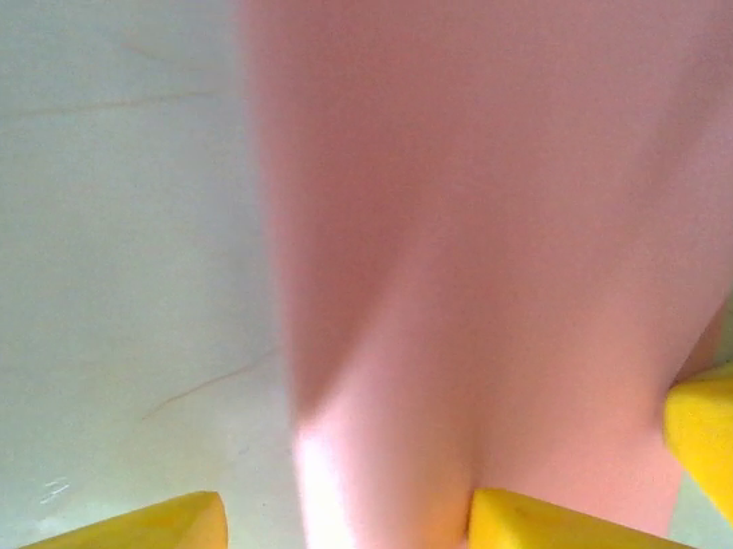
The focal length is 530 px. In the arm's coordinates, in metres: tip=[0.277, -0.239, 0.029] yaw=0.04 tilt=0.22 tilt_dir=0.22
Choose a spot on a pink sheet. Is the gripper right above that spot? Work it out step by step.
Pink sheet: at (509, 186)
Where the gripper would land: (332, 477)
Offset right in the picture ~ 0.030 m
Offset up in the picture ~ 0.055 m
Picture right, in the arm's axes = (cos(yaw), sin(yaw)) = (cos(0.04), sin(0.04)) = (0.999, 0.040)
Picture up, in the arm's axes = (-sin(yaw), cos(yaw)) = (-0.040, 0.999)
Move = offset right * picture right + offset up * picture up = 0.030 * (0.999, 0.040) + 0.055 * (-0.040, 0.999) = (0.028, 0.056) m
Target = tip + move = (0.277, -0.239) + (0.028, 0.056) = (0.305, -0.183) m
Distance to move = sqrt(0.028**2 + 0.056**2) = 0.063 m
Lined up (within 0.02 m)? 0.063 >= 0.02, so no
